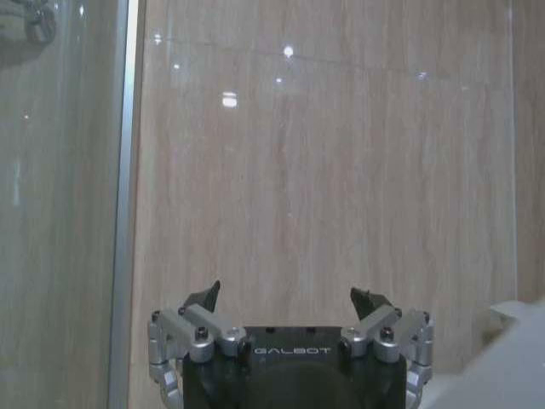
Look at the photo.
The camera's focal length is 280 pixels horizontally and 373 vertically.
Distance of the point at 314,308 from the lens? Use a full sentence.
The point at 314,308 is at a depth of 718 millimeters.

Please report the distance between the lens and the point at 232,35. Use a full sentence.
The range from the camera to the point at 232,35 is 729 millimeters.

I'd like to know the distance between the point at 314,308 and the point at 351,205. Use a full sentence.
As the crow flies, the point at 314,308 to the point at 351,205 is 227 millimeters.

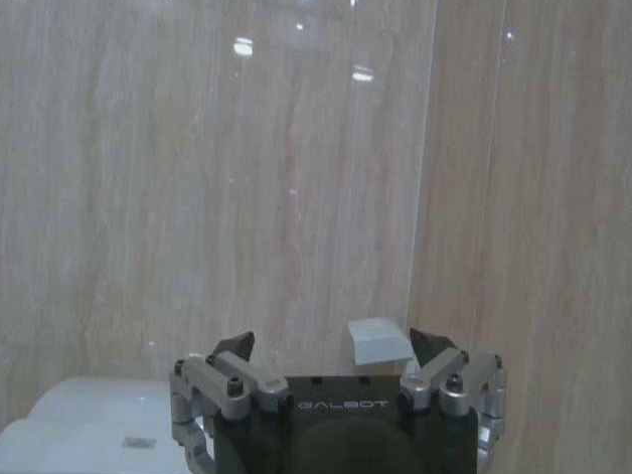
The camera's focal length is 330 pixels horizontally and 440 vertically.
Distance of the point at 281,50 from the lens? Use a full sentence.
The point at 281,50 is at a depth of 701 millimeters.

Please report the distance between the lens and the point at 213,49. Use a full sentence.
The range from the camera to the point at 213,49 is 689 millimeters.

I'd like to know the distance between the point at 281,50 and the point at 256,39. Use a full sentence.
As the crow flies, the point at 281,50 to the point at 256,39 is 55 millimeters.

